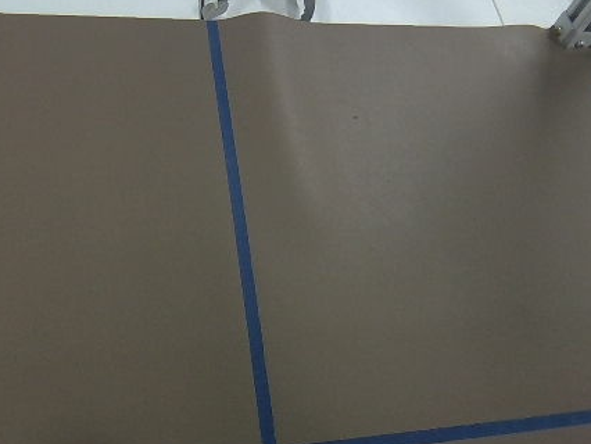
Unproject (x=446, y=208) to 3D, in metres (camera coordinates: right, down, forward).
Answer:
(0.129, -0.011, 0.561)

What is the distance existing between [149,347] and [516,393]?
27.6 cm

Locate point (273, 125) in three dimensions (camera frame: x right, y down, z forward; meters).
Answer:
(-0.019, -0.084, 0.567)

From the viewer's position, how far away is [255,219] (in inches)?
20.32

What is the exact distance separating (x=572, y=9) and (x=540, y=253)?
275 millimetres

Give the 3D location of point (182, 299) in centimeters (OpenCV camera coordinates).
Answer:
(-8.3, 5.7, 47.0)

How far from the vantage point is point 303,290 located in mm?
494

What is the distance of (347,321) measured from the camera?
489 mm

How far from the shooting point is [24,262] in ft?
1.502

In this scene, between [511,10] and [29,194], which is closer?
[29,194]

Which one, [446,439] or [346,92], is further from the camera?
[346,92]

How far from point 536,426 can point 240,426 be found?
0.723ft

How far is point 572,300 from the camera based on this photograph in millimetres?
541

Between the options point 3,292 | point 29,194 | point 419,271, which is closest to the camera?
point 3,292

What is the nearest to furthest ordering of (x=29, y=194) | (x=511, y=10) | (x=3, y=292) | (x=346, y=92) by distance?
1. (x=3, y=292)
2. (x=29, y=194)
3. (x=346, y=92)
4. (x=511, y=10)

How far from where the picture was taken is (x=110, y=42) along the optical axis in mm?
575

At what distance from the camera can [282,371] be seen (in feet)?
1.505

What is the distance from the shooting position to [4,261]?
455 millimetres

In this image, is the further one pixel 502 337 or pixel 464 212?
pixel 464 212

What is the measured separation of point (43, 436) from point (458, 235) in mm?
356

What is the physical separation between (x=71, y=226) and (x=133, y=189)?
0.057 meters

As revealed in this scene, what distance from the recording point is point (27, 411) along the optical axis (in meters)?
0.409

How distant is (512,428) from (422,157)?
0.240 meters
